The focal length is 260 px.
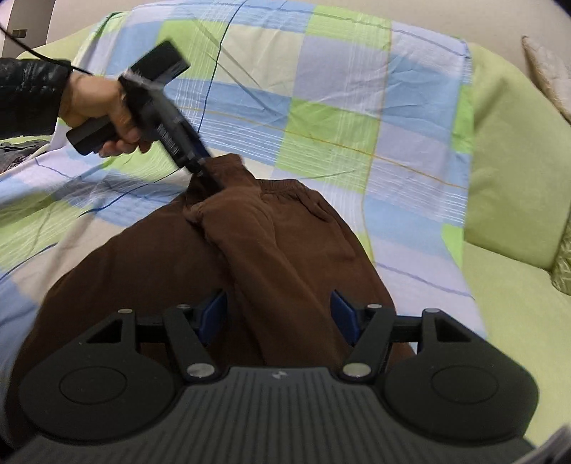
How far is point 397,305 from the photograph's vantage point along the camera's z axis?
22.2 cm

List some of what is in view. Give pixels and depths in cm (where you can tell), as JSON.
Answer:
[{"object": "green sofa seat", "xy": [518, 339]}, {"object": "dark sleeve", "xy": [29, 96]}, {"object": "checked sheet", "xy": [321, 107], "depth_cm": 44.7}]

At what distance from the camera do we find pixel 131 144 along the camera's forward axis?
10.00 inches

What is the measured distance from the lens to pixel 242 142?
48.6 cm

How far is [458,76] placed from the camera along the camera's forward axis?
1.188 feet

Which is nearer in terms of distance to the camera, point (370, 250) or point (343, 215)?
point (370, 250)

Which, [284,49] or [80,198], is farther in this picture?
[284,49]

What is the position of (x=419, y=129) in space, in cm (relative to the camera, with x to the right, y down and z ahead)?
(25.8, -18.0, 40.9)

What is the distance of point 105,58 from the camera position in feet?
1.57

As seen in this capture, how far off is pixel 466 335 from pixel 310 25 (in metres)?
0.56

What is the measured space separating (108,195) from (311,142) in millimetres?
352

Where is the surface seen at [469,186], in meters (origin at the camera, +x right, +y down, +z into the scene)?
(0.398, -0.088, 0.439)

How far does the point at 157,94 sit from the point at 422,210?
44.8 centimetres

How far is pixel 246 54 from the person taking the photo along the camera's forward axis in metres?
0.44

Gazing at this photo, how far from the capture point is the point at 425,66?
37.6cm

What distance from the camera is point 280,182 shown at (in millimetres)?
364

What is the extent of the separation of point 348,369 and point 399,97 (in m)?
0.49

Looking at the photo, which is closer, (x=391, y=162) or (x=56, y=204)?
(x=56, y=204)
